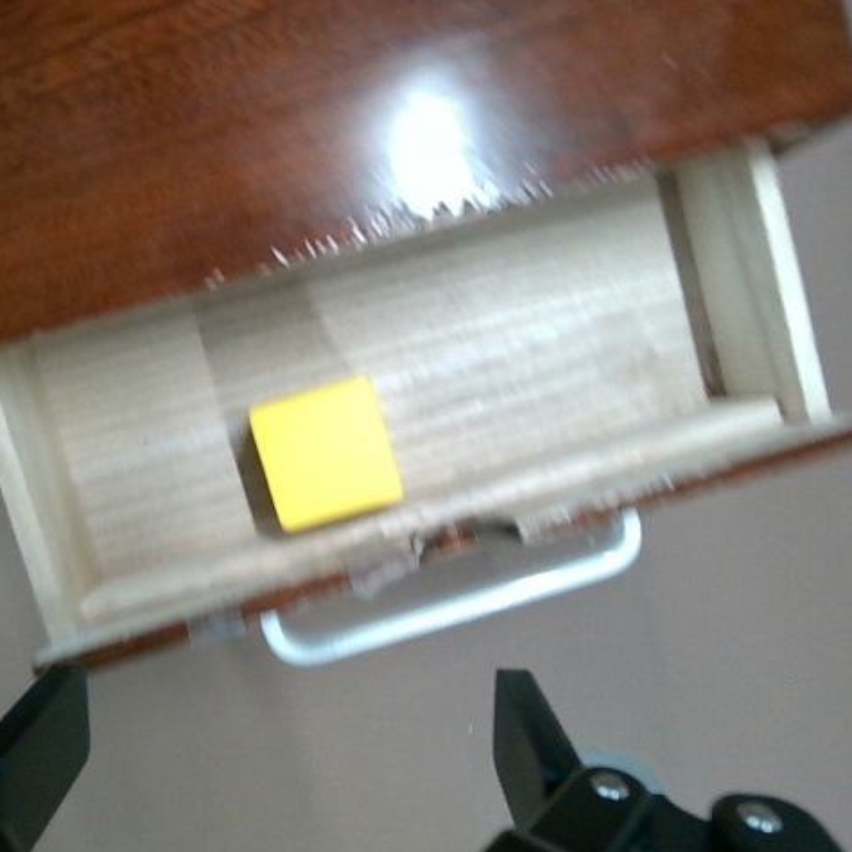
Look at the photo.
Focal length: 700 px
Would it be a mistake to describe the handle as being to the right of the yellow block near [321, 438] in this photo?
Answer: no
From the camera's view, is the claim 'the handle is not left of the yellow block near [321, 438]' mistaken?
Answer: no
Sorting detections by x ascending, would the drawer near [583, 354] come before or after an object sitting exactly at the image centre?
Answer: after
